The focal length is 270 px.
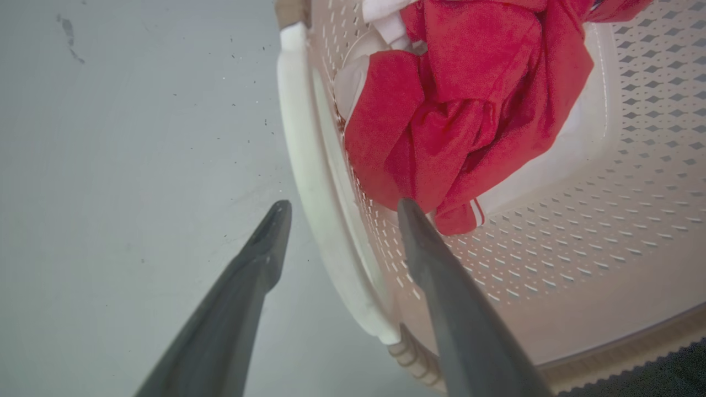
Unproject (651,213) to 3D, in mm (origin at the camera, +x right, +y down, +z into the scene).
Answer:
(250, 21, 214)

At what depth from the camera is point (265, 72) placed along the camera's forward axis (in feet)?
0.811

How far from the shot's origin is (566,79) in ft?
0.601

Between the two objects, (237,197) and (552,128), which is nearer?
(552,128)

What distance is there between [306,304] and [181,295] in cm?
14.1

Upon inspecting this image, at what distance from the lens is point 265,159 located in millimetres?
266

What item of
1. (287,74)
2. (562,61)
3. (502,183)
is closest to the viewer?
(287,74)

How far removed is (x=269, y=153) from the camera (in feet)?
0.869

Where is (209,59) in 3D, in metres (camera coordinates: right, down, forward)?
(-0.132, -0.119, 0.244)

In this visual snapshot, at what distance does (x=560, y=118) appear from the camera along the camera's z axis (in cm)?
19.3

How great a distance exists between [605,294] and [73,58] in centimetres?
48.1

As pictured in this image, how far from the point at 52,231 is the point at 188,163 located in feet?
0.606

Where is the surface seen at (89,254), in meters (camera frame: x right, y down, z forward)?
(-0.296, 0.074, 0.289)

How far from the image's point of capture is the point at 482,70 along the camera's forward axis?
18.1 cm

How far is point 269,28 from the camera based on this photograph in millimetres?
238

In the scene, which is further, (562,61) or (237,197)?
(237,197)

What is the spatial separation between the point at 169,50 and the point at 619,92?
0.433 m

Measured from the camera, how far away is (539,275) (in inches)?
7.91

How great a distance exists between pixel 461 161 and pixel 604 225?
14.5cm

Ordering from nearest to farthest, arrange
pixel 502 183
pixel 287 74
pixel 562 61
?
pixel 287 74 < pixel 562 61 < pixel 502 183

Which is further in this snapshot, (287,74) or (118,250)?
(118,250)

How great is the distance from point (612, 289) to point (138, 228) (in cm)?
41.9

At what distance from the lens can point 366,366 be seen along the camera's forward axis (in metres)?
0.328
